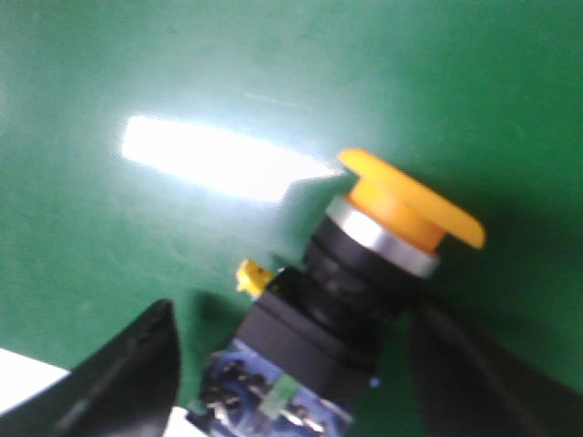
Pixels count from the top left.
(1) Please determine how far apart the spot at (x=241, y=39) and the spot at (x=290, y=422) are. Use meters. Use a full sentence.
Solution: The segment joining the spot at (x=241, y=39) and the spot at (x=290, y=422) has a length of 0.101 meters.
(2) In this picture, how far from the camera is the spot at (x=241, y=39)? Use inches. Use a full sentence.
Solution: The spot at (x=241, y=39) lies at roughly 5.1 inches from the camera.
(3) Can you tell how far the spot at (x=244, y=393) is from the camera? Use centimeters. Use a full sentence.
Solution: The spot at (x=244, y=393) appears at a camera distance of 9.9 centimeters.
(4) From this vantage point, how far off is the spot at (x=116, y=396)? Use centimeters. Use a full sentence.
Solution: In camera coordinates, the spot at (x=116, y=396) has a depth of 7.1 centimeters.
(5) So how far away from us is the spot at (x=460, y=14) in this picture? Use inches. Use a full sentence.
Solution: The z-distance from the camera to the spot at (x=460, y=14) is 4.8 inches.
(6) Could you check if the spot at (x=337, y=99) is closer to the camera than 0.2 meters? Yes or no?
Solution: yes
